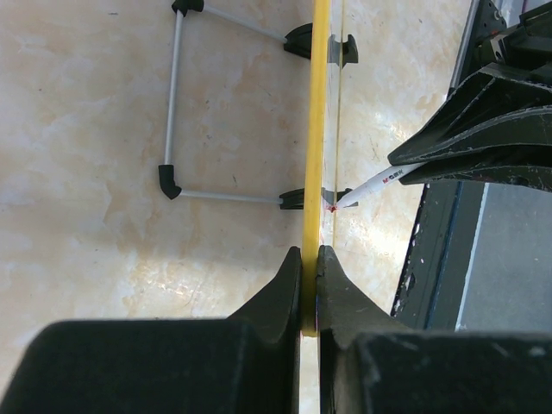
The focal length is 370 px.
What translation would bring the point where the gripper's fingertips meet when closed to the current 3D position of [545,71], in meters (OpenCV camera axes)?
(0.120, -0.087, 0.024)

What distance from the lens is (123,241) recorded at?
0.884 feet

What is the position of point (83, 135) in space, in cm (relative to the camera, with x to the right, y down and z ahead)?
(-12.7, -4.7, 25.9)

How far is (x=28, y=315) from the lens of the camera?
24.0 centimetres

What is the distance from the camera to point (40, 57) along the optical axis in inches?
9.78

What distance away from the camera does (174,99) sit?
290mm

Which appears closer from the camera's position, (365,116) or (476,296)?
(365,116)

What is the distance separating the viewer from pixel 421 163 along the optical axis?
23.6cm

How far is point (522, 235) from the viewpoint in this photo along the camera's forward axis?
1.882 feet

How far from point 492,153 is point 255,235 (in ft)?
0.635

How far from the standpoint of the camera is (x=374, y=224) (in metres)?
0.401

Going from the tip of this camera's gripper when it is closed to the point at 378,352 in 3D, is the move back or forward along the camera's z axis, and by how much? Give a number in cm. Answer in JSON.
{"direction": "back", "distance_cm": 11.7}

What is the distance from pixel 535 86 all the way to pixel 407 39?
0.309 metres

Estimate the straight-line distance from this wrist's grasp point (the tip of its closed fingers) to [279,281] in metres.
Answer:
0.046

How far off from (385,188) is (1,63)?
0.343m

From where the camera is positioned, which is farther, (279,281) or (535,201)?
(535,201)

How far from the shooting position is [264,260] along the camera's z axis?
327mm

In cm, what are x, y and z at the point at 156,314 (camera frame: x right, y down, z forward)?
(-8.6, 7.8, 27.9)

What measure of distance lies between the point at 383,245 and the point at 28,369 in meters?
0.400

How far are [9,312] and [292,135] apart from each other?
0.800 ft

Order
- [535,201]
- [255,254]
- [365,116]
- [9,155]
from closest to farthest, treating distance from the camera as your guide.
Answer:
[9,155] < [255,254] < [365,116] < [535,201]

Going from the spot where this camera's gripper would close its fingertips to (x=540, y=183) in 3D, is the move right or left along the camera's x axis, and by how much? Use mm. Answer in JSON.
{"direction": "right", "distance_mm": 127}

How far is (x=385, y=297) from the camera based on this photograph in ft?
1.332

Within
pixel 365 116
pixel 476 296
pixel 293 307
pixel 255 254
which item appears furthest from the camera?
pixel 476 296

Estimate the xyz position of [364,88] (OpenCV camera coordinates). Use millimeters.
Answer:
(97, -130, 400)

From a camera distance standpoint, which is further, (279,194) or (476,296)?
(476,296)

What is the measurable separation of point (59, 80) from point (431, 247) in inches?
16.13
